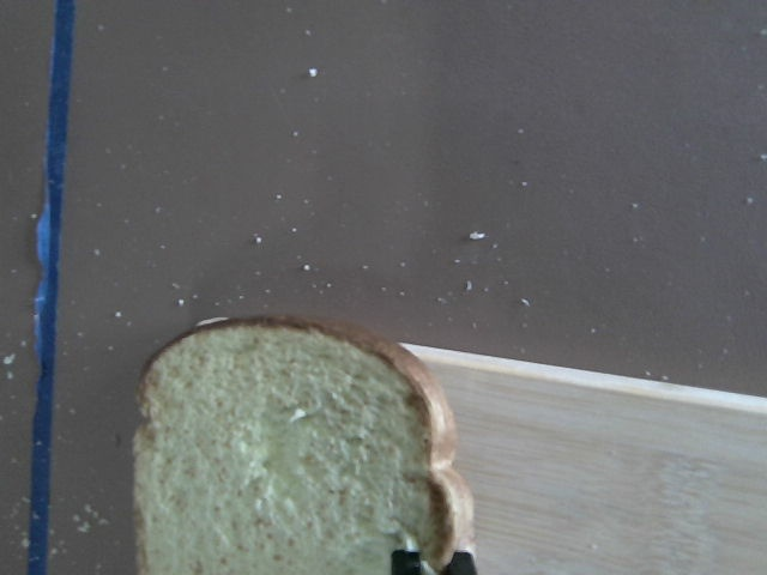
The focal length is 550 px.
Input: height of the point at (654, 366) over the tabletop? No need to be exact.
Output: It's 0 cm up.
